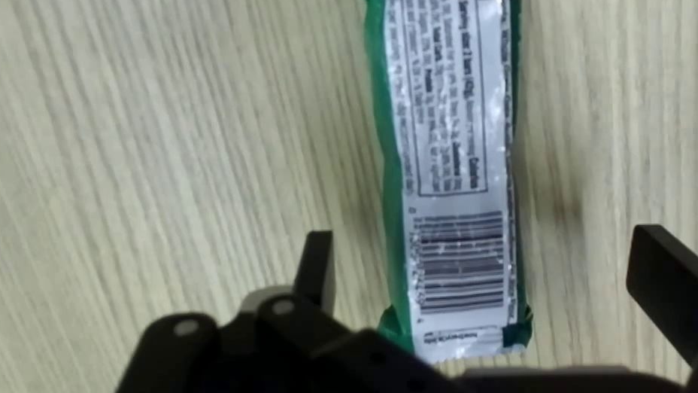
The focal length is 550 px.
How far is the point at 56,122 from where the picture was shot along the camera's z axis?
0.570 ft

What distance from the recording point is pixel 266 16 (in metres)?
0.16

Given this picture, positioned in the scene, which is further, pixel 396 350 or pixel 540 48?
pixel 540 48

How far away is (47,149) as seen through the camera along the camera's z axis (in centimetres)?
17.6

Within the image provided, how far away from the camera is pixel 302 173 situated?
0.578ft

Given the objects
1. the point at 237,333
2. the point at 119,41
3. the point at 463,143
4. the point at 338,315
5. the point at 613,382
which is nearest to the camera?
the point at 613,382

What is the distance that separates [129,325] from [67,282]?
2.5cm

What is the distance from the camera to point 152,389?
9.1 centimetres

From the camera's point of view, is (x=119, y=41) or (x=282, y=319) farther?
(x=119, y=41)

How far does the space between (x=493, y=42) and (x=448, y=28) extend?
0.039 ft

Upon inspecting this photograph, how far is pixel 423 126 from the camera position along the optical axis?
14.4 centimetres

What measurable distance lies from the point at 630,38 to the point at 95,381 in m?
0.21

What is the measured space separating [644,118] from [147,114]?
154 mm

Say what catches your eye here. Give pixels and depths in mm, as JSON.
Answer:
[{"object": "snack bar", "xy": [453, 95], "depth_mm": 141}]

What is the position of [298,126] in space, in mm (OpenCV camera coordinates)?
(-15, -22, 171)

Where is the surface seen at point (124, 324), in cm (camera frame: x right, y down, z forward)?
(-7.7, 4.4, 19.5)

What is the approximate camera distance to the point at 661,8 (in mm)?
157

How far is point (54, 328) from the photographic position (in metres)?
0.20
